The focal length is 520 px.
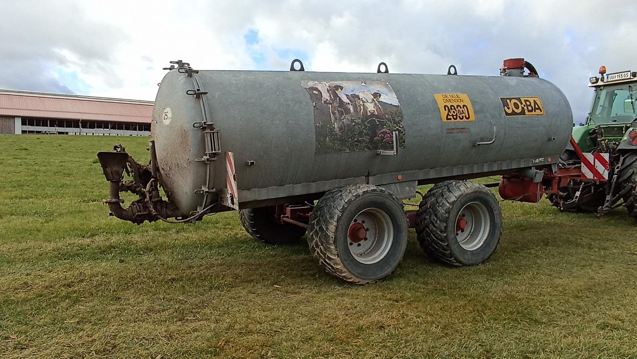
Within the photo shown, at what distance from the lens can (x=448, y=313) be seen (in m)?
4.40

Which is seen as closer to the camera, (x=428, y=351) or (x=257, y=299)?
(x=428, y=351)

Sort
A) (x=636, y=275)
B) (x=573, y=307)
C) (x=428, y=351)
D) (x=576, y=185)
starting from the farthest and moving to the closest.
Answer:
(x=576, y=185) > (x=636, y=275) > (x=573, y=307) > (x=428, y=351)

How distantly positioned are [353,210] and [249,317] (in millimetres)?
1466

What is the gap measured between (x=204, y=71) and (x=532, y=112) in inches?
166

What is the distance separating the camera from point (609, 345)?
3.81m

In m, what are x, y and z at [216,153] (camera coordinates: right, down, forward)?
(-0.90, -0.23, 4.63)

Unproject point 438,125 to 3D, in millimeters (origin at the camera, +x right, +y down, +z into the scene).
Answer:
(1354, -613, 5914)

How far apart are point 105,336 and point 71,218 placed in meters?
4.84

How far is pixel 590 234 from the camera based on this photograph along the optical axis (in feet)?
25.1

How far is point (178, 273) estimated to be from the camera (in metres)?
5.54

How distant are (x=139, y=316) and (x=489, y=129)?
14.5 feet

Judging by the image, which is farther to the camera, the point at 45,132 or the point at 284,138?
the point at 45,132

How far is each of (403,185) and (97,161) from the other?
12.2m

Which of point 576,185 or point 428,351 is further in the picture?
point 576,185

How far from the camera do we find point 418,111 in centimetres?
580

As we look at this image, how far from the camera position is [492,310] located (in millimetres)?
4461

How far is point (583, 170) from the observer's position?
794 centimetres

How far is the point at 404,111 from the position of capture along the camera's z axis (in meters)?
5.69

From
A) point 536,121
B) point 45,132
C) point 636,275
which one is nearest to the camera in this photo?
point 636,275

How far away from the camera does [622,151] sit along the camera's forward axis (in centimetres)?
807

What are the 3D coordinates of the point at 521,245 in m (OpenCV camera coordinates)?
(2.70, 0.87, 6.94)

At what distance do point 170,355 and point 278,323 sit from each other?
0.89 meters
